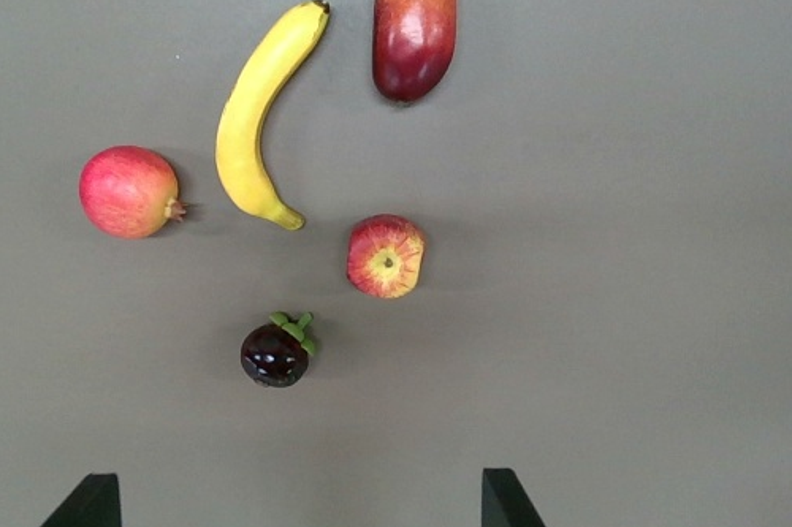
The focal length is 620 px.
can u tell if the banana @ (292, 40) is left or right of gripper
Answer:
I'd say left.
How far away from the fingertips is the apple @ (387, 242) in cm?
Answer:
Around 35.1 centimetres, I'd say.
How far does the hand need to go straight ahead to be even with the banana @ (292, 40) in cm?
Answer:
Roughly 33.6 centimetres ahead of the tips.
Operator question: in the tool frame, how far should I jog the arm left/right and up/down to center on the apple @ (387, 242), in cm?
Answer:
It's 4.5 centimetres right and 4.1 centimetres up.
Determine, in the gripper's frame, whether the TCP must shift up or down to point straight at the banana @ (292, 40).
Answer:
Move up.
